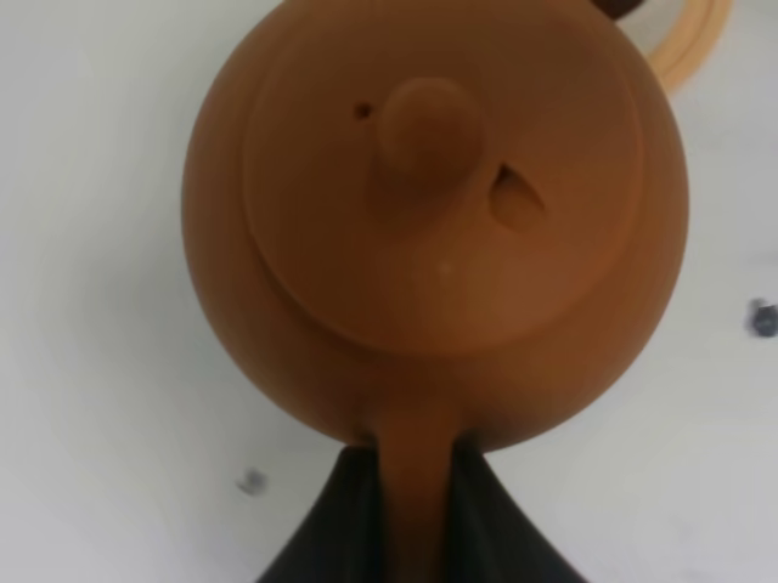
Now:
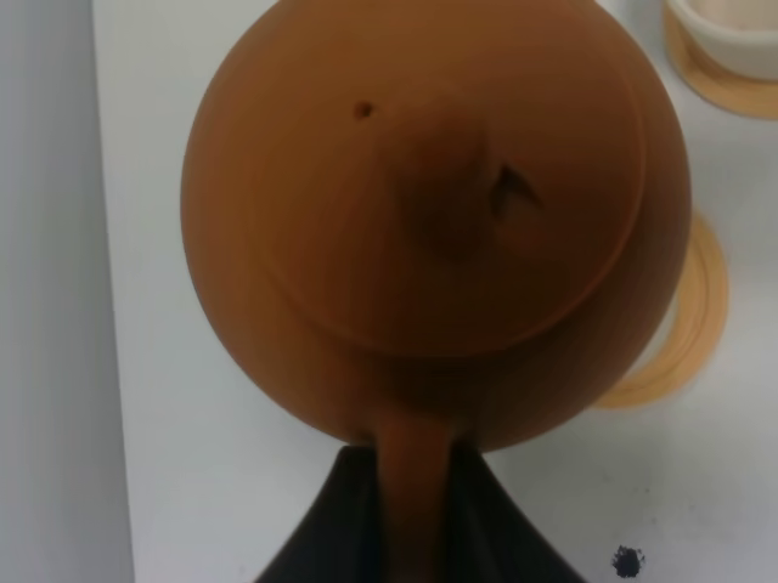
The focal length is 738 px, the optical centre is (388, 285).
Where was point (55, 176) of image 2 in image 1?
out of view
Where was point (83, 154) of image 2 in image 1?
out of view
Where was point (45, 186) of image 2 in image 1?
out of view
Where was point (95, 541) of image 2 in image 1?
out of view
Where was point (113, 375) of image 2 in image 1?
out of view
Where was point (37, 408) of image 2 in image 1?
out of view
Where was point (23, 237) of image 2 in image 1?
out of view
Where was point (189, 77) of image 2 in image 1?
out of view
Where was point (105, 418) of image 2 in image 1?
out of view
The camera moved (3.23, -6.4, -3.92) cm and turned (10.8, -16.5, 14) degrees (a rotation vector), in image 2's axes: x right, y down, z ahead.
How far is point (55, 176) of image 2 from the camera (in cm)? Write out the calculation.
In image 1: out of view, so can't triangulate
Estimated depth ≈ 46.9 cm
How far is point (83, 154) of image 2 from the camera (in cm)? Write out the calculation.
In image 1: out of view, so can't triangulate
Estimated depth ≈ 48.2 cm
